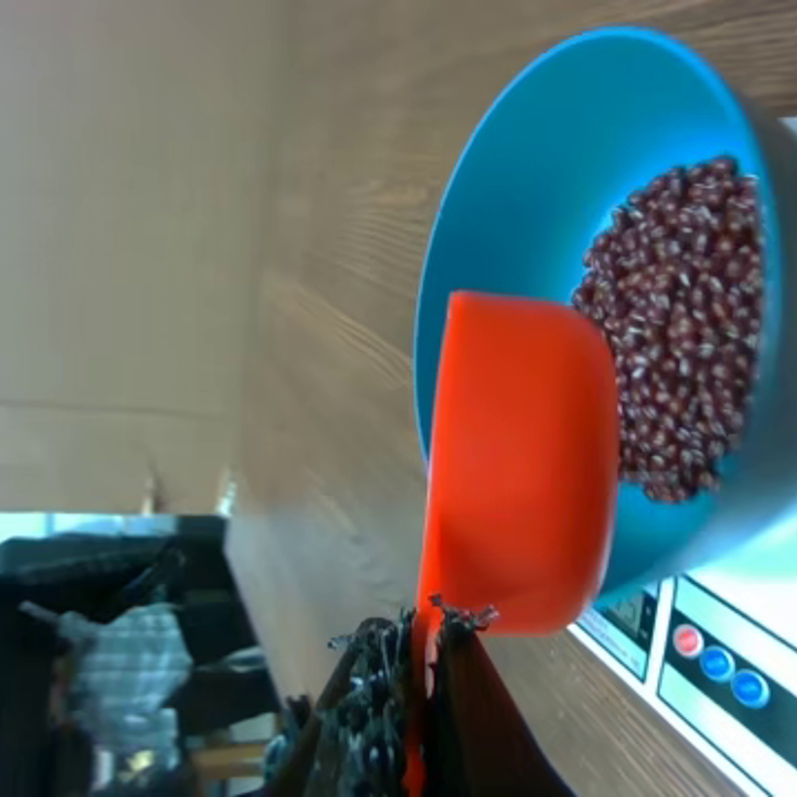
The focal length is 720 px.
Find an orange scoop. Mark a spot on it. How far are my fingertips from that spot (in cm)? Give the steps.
Where the fingertips would meet: pixel (432, 659), depth ≈ 9.5 cm
Orange scoop: pixel (521, 497), depth ≈ 11.2 cm
Ahead = object depth - fingertip depth = 11.2 - 9.5 = 1.7 cm
Right of the fingertips ≈ 1.4 cm
Down from the fingertips ≈ -1.9 cm
Straight-line distance = √(ahead² + right² + down²) = √(1.7² + 1.4² + (-1.9)²) = 2.9 cm
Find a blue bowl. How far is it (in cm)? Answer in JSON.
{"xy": [620, 109], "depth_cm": 22.9}
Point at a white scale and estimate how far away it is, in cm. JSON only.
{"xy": [762, 667], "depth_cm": 23.3}
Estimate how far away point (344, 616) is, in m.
0.613
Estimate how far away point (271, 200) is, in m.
0.937
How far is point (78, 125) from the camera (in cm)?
83.1
